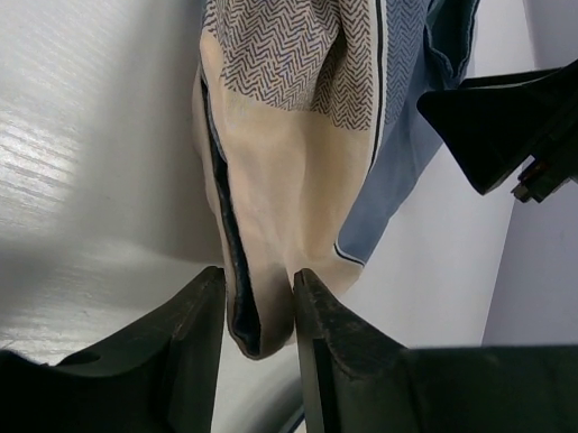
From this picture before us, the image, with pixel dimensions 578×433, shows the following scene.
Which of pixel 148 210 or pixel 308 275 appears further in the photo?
pixel 148 210

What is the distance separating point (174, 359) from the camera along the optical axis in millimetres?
83

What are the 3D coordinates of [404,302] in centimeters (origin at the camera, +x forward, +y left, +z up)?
(38.4, -10.1, -7.5)

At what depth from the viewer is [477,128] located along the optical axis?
266mm

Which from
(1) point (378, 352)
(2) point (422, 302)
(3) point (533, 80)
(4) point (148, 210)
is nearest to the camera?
(1) point (378, 352)

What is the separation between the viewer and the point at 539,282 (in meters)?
0.719

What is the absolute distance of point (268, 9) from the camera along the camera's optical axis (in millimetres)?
170

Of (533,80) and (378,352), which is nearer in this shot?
(378,352)

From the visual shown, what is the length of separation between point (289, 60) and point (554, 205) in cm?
72.4

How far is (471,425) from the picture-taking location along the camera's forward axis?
0.031m

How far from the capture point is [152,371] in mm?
69

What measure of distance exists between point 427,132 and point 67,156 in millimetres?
288

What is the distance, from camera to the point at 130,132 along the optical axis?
15.1 cm

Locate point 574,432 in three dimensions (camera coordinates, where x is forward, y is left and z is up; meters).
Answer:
(0.030, -0.020, -0.015)

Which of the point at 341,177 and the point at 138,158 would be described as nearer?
the point at 138,158

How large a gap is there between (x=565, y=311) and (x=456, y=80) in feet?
1.768

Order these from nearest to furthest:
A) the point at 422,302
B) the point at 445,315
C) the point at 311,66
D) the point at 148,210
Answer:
1. the point at 148,210
2. the point at 311,66
3. the point at 422,302
4. the point at 445,315

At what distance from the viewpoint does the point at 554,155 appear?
0.785ft

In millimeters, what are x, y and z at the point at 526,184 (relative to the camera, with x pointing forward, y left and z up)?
(255, -137, 18)

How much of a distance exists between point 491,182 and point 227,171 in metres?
0.181

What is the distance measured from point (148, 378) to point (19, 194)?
0.088m

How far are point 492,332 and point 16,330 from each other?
0.751 meters

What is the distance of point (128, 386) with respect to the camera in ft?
0.191
